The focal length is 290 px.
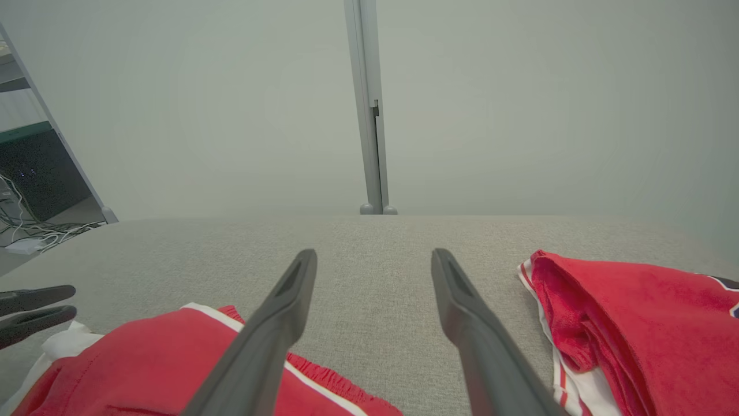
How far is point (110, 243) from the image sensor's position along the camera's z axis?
18.94 inches

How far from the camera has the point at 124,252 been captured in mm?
438

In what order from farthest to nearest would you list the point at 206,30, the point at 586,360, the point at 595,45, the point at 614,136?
the point at 206,30 → the point at 614,136 → the point at 595,45 → the point at 586,360

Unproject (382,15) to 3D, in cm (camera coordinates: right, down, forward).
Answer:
(2.9, -43.1, 56.3)

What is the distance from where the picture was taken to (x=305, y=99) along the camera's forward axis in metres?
0.69

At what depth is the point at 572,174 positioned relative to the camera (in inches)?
25.10

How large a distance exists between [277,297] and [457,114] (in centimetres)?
64.9

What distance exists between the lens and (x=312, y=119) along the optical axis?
0.71 metres

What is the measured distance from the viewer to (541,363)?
0.700 ft

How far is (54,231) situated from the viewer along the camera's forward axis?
1.46 m

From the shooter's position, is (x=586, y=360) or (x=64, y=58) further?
(x=64, y=58)

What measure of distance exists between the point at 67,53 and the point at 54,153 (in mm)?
1384

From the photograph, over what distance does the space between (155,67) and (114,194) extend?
529mm

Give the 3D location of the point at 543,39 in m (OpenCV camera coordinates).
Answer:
(0.333, -0.362, 0.526)

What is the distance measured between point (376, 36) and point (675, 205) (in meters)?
0.77

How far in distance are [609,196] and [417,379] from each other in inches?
27.75

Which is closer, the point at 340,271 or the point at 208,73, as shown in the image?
the point at 340,271

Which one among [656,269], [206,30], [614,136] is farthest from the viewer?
[206,30]

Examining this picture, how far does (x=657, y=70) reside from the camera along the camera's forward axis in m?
0.51

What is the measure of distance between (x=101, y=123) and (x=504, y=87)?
112.3cm

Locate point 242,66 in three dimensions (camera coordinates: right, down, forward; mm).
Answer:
(-303, -396, 679)

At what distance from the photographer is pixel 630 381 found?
171mm

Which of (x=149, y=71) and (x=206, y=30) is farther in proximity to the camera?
(x=149, y=71)
